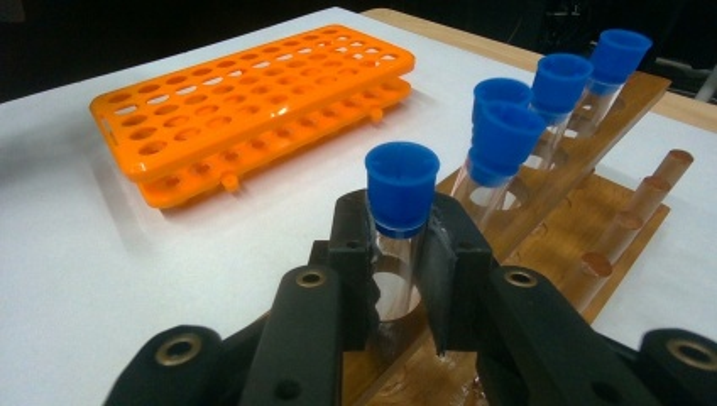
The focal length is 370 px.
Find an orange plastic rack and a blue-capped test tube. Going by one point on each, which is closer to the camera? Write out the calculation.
Orange plastic rack: pixel (200, 124), depth ~ 24.9 cm
Blue-capped test tube: pixel (401, 163), depth ~ 7.4 cm
Comparison: 7.4 < 24.9
Answer: blue-capped test tube
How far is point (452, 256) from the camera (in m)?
0.073
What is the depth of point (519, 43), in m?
1.420
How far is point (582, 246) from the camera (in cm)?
20.1
